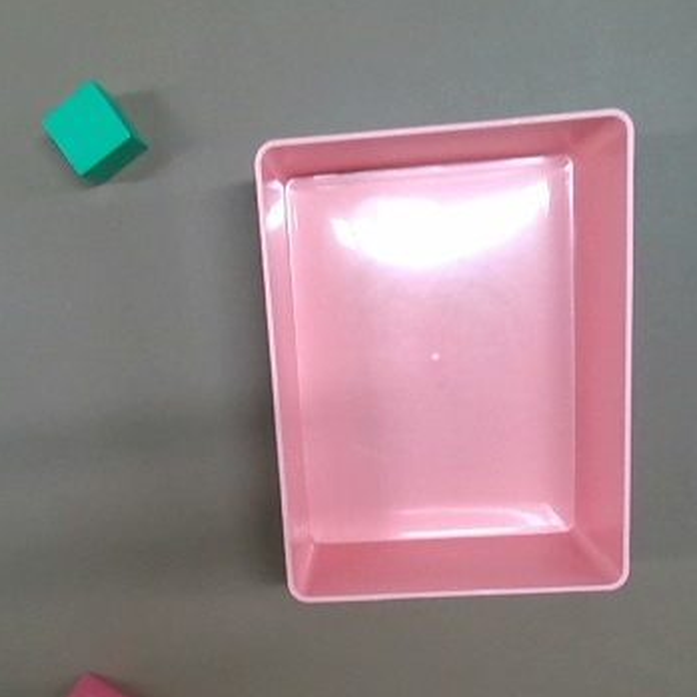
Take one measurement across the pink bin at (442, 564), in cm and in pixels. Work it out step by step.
Actual size ≈ 32.4 cm
Edge pixels: (442, 127), (463, 594)
Size in the image = √((463 - 442)² + (594 - 127)²) = 467 px
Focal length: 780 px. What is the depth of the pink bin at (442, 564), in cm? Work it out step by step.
Depth = focal length × actual size / size in the image = 780 × 32.4 / 467 = 54.1 cm
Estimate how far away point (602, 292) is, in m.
0.547
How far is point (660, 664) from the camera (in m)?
0.656
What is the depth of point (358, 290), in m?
0.613
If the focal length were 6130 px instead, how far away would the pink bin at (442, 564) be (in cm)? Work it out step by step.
Depth = focal length × actual size / size in the image = 6130 × 32.4 / 467 = 425.3 cm
